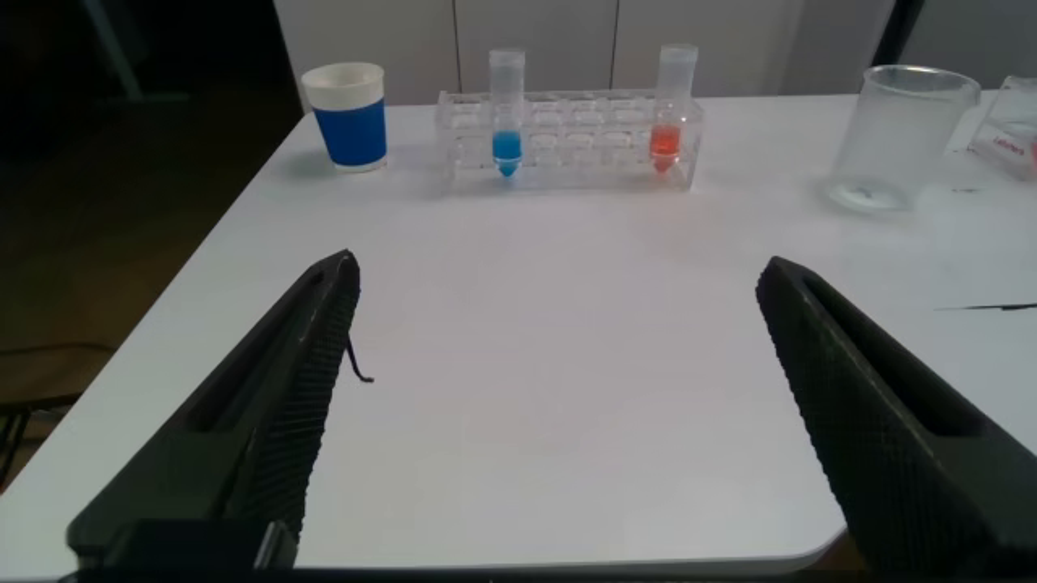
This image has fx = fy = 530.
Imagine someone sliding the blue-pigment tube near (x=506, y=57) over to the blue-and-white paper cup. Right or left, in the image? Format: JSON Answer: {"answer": "left"}
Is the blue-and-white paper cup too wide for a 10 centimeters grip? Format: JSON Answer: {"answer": false}
